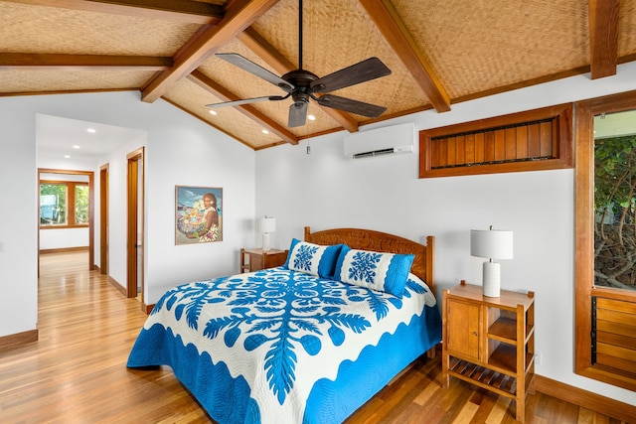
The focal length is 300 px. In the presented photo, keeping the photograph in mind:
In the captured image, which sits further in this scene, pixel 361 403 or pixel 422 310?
pixel 422 310

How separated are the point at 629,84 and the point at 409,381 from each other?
2893 millimetres

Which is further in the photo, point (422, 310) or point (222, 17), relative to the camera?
point (422, 310)

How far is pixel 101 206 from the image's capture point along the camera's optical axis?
645 cm

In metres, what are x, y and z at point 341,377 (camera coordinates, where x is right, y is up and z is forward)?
(0.15, -1.08, 1.92)

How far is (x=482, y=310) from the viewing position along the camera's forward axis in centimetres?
238

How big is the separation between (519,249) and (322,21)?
2.59m

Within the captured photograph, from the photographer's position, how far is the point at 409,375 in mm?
2727

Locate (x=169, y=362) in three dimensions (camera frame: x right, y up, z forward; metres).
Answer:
(-1.30, -1.33, 2.60)

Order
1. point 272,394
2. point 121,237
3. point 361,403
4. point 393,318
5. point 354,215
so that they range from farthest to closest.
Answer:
1. point 121,237
2. point 354,215
3. point 393,318
4. point 361,403
5. point 272,394

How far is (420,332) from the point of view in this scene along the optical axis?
2.79 m

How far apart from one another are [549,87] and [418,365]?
278cm

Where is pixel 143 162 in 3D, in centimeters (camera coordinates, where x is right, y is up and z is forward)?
(-251, 72, 426)

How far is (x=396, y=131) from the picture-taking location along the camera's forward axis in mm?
3404

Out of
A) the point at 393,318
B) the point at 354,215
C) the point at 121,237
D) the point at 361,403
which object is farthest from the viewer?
the point at 121,237

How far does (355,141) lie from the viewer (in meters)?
3.79

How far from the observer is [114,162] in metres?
5.64

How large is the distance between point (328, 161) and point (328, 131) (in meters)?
0.42

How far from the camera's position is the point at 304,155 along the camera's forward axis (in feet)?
15.2

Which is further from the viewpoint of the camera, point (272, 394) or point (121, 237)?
point (121, 237)

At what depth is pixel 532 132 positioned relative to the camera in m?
2.63

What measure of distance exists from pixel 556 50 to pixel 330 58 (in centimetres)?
177

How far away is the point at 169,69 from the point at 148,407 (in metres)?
3.21
